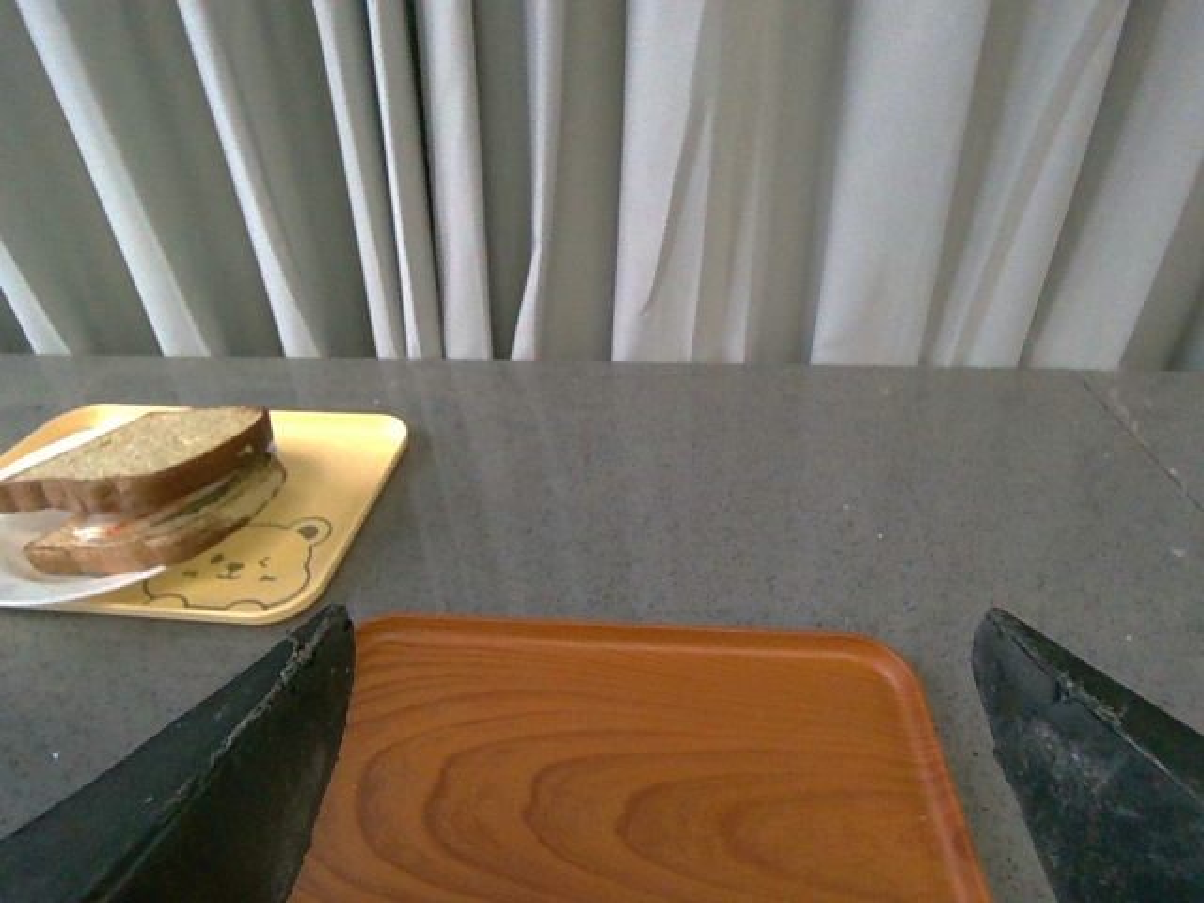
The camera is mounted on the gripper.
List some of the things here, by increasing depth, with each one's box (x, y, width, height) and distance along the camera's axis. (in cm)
brown wooden tray: [292, 615, 698, 288]; 35.1 cm
sandwich: [0, 406, 286, 170]; 44.2 cm
white plate: [0, 429, 166, 179]; 45.9 cm
yellow bear tray: [0, 404, 408, 221]; 46.9 cm
white curtain: [0, 0, 1204, 369]; 56.6 cm

